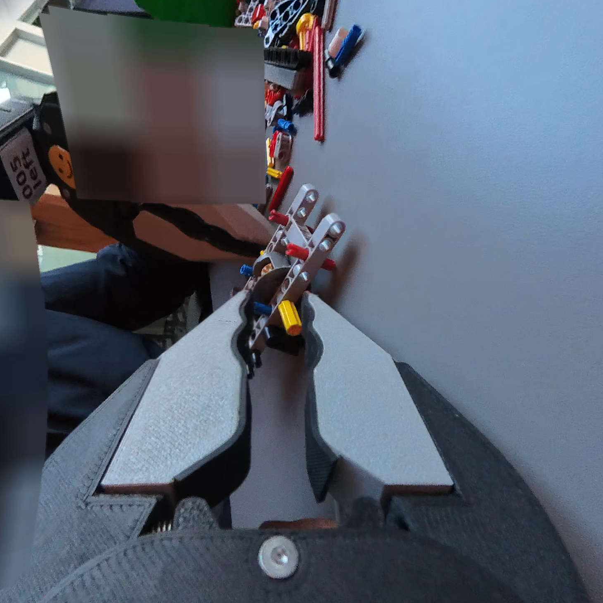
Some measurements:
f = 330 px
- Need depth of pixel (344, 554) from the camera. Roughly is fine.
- Approx. 5 centimeters
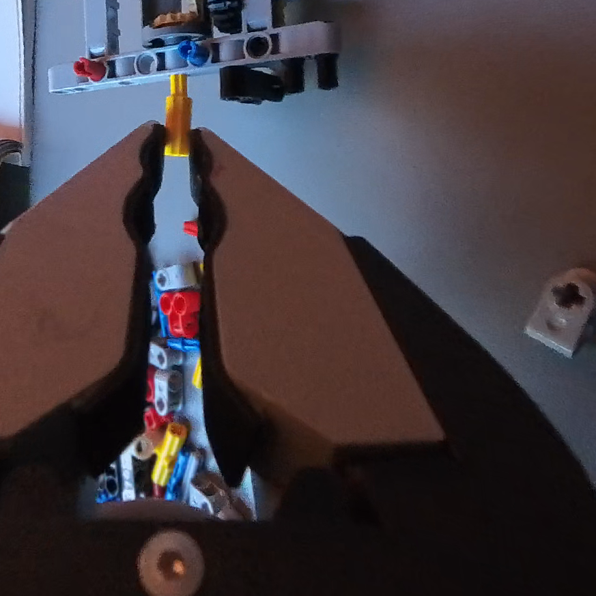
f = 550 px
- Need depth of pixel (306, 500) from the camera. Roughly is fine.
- Approx. 7 centimeters
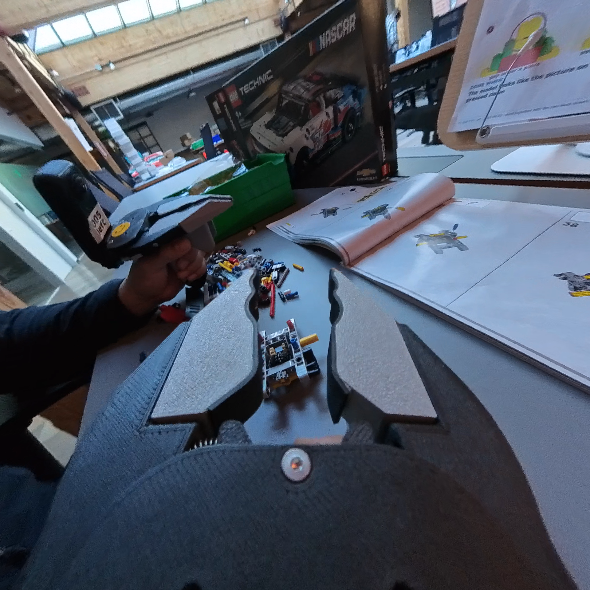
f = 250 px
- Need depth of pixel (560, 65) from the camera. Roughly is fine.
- Approx. 25 centimeters
